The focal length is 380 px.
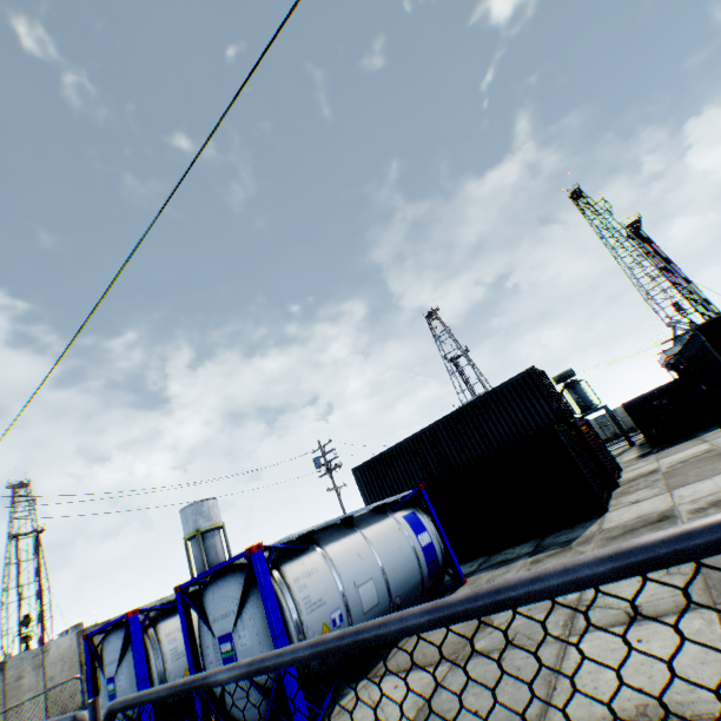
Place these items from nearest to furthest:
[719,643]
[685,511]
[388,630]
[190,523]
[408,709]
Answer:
[388,630] → [719,643] → [408,709] → [685,511] → [190,523]

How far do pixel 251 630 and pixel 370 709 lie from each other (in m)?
2.37

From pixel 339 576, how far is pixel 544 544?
276 inches

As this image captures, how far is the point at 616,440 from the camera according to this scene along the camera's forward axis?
46450mm

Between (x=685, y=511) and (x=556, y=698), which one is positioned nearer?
(x=556, y=698)

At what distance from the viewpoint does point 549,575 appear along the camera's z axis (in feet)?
3.06

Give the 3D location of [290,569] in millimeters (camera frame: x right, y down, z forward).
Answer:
(-1393, 4171, 7458)

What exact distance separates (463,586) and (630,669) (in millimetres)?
7443

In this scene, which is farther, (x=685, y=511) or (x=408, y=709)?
(x=685, y=511)

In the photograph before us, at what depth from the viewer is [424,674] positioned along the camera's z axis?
641 centimetres

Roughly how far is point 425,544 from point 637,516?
5655 mm

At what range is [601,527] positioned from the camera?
10550 mm

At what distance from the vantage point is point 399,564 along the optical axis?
9.58 meters

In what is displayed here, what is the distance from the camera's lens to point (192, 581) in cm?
788

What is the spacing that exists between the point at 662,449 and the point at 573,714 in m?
21.7

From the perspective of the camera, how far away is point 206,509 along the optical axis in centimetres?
4253

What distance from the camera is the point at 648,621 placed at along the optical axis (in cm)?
498

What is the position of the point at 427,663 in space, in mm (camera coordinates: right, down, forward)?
(1199, 5502, 6790)

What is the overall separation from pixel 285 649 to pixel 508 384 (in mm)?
18602

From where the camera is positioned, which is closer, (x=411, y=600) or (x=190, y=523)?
(x=411, y=600)

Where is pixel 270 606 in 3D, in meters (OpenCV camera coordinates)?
(-1.57, 4.30, 6.55)

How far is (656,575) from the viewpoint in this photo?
6170mm

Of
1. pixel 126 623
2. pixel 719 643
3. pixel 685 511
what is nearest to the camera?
pixel 719 643
